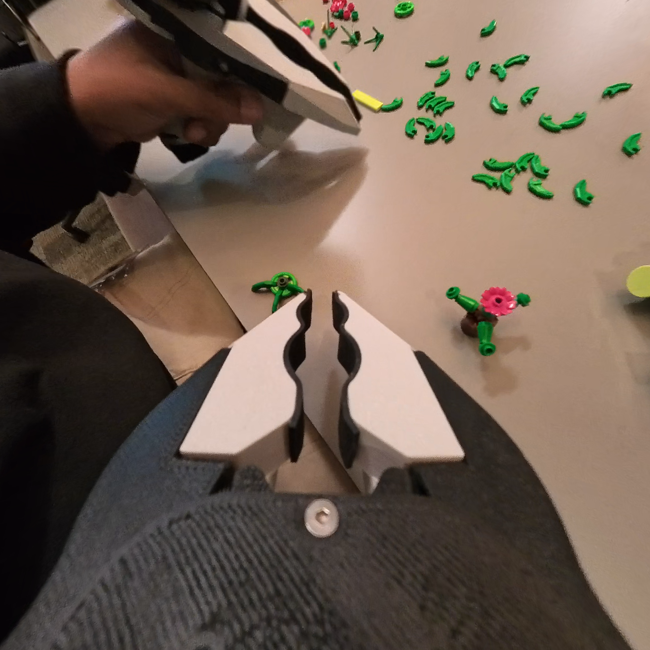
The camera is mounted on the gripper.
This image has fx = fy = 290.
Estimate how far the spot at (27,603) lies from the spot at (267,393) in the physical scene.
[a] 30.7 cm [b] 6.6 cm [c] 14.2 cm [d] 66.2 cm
[c] 14.2 cm

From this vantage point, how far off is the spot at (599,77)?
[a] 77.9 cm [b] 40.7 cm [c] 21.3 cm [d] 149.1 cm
[c] 21.3 cm

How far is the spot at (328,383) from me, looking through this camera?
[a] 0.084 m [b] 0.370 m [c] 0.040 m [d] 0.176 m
[d] 0.176 m

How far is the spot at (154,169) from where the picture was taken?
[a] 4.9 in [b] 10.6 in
[b] 10.6 in

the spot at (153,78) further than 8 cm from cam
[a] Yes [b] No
[a] Yes

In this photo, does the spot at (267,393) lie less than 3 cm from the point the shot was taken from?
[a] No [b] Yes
[a] No

